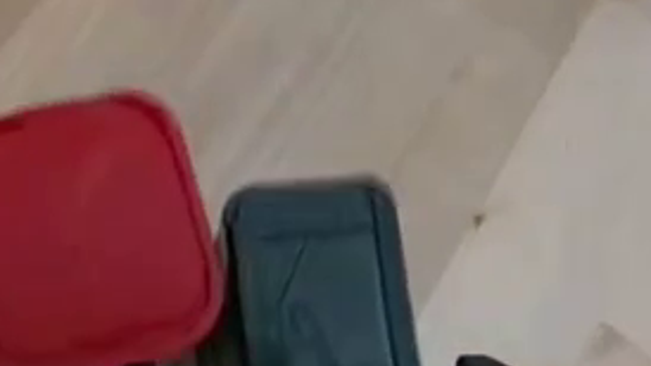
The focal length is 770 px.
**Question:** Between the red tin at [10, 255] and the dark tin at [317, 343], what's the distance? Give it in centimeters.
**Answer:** 5.3 centimeters

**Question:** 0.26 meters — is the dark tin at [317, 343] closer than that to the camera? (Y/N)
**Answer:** Y

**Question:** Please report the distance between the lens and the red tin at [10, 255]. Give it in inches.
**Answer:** 4.7 inches

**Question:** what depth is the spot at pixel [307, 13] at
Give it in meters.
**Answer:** 0.240 meters

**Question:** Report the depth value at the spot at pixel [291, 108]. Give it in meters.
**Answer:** 0.229 meters

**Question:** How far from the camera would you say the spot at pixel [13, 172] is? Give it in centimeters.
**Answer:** 12.4 centimeters

